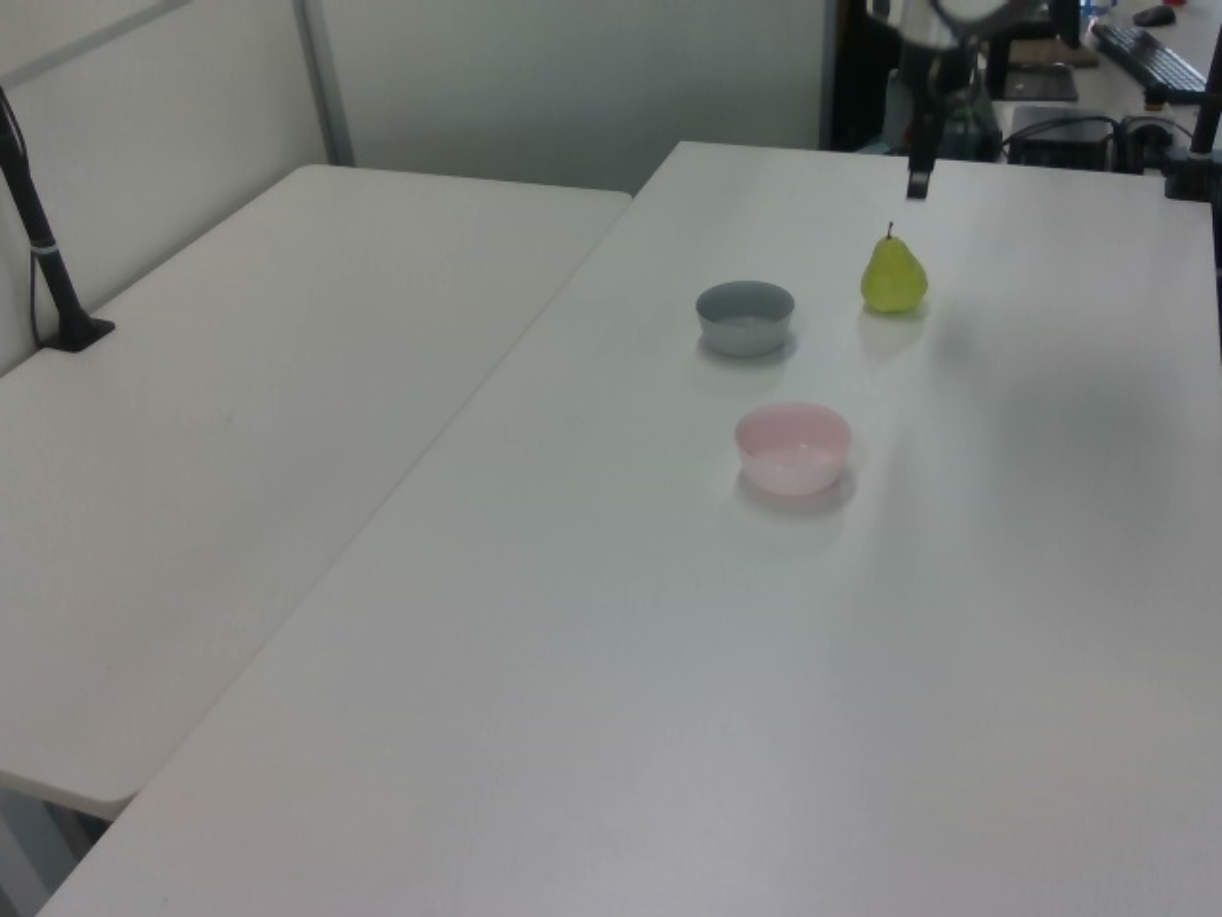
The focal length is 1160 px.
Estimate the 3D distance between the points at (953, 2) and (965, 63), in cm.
17.4
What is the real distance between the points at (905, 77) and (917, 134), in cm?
6.4
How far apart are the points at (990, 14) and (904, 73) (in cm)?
19.6
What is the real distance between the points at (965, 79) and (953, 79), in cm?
1.7
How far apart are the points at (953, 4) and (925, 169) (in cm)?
22.0
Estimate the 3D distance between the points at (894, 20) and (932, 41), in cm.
5.3
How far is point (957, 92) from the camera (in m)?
1.213
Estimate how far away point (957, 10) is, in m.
1.036
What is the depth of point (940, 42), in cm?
116.8
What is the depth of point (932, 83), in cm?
120.2
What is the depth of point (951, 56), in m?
1.187
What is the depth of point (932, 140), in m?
1.209
